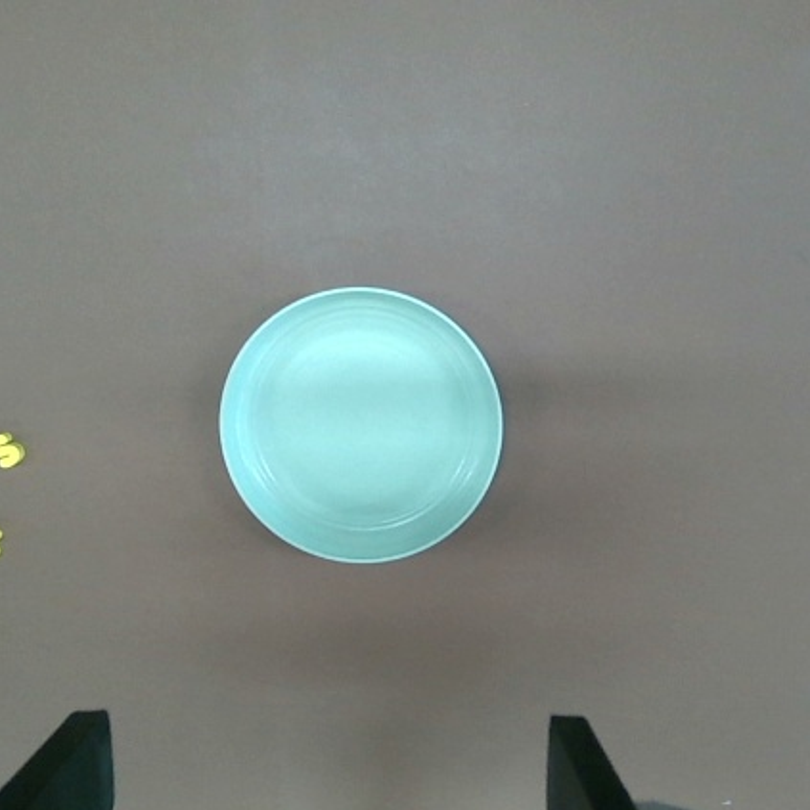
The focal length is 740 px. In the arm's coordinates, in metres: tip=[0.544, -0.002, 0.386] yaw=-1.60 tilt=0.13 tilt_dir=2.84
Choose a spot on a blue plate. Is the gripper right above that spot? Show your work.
Blue plate: pixel (359, 401)
Where the gripper would land: (386, 415)
Gap right in the picture ≈ -0.020 m
Gap up in the picture ≈ 0.010 m
Picture right, in the arm's axes = (cos(yaw), sin(yaw)) = (cos(-1.60), sin(-1.60)) = (-0.029, -1.000)
Picture up, in the arm's axes = (-sin(yaw), cos(yaw)) = (1.000, -0.029)
Move = gap right × picture right + gap up × picture up = -0.020 × (-0.029, -1.000) + 0.010 × (1.000, -0.029) = (0.011, 0.020) m
Target = tip + move = (0.544, -0.002) + (0.011, 0.020) = (0.555, 0.018) m
Length of the move = √(0.011² + 0.020²) = 0.023 m
Lined up (within 0.02 m)? 0.023 ≥ 0.02, so no
